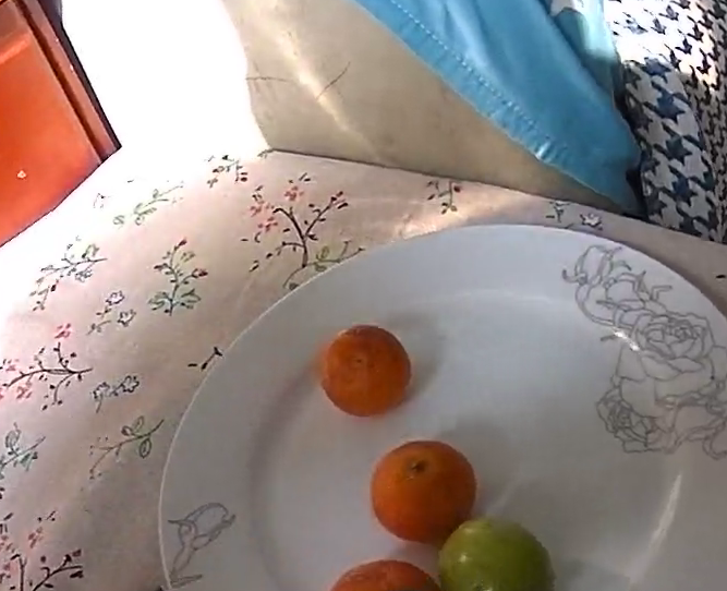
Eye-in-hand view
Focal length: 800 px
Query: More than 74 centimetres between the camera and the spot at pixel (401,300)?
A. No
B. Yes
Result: A. No
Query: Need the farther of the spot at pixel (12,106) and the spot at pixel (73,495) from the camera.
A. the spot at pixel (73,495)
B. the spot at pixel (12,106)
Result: B. the spot at pixel (12,106)
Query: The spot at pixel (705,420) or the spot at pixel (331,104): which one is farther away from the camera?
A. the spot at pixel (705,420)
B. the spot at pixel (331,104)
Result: B. the spot at pixel (331,104)
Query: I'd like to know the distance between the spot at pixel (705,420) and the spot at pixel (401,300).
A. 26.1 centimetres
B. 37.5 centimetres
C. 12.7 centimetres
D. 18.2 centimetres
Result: C. 12.7 centimetres
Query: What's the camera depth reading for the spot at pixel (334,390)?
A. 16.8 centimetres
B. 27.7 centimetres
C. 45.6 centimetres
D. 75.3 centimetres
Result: B. 27.7 centimetres
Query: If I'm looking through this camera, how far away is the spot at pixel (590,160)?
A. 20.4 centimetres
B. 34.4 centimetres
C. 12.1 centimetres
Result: B. 34.4 centimetres
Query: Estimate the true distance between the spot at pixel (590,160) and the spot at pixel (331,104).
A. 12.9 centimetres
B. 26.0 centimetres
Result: A. 12.9 centimetres
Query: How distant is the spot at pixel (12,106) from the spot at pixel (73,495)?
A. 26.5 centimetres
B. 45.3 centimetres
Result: A. 26.5 centimetres
